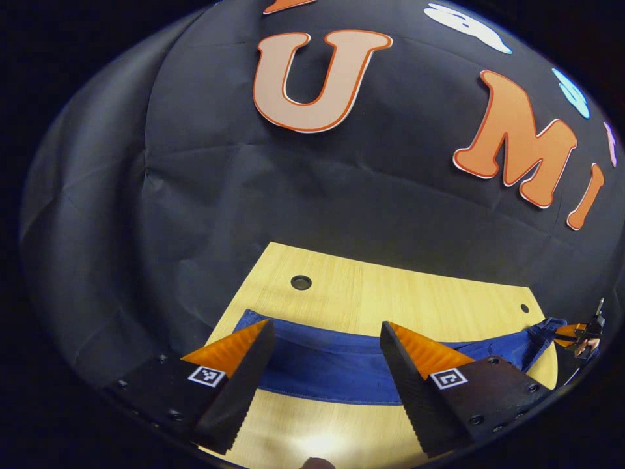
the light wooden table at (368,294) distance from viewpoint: 53.3 cm.
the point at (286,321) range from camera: 43.4 cm.
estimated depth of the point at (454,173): 32.8 cm.
